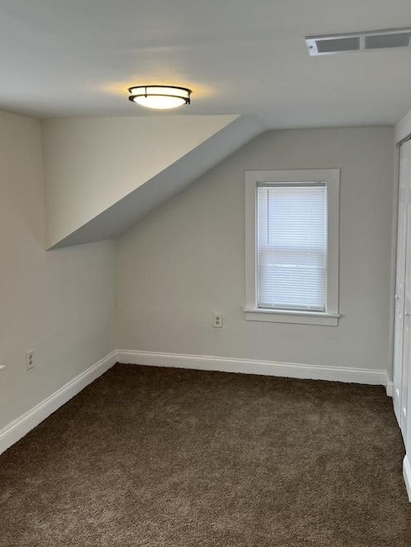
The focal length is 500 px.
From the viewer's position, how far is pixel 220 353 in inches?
181

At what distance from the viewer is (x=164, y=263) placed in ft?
15.0

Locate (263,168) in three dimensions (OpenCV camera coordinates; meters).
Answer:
(0.49, -0.89, 4.16)

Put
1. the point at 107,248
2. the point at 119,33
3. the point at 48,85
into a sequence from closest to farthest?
1. the point at 119,33
2. the point at 48,85
3. the point at 107,248

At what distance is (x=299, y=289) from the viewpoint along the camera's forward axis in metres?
4.32

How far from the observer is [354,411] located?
3777 mm

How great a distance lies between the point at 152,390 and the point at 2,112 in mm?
2430

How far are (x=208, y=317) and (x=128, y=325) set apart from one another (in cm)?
80

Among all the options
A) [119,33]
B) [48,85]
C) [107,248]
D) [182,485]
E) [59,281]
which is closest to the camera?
[119,33]

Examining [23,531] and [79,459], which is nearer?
[23,531]

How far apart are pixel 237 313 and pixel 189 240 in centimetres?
78

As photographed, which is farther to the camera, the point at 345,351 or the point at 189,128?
the point at 345,351

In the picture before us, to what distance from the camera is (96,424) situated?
3.60 meters

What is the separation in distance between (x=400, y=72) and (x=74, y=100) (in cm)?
165

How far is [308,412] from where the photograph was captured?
3.77 metres

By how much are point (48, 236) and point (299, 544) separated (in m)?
2.48

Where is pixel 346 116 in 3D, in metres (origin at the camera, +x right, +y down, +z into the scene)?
(0.96, -1.07, 3.34)

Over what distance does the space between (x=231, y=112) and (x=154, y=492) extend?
2260 mm

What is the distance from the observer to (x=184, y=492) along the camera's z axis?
9.29 ft

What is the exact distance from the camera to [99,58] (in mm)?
1751

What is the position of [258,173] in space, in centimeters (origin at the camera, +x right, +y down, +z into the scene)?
(45, -85, 417)

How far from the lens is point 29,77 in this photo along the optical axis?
209 centimetres

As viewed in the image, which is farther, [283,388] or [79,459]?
[283,388]
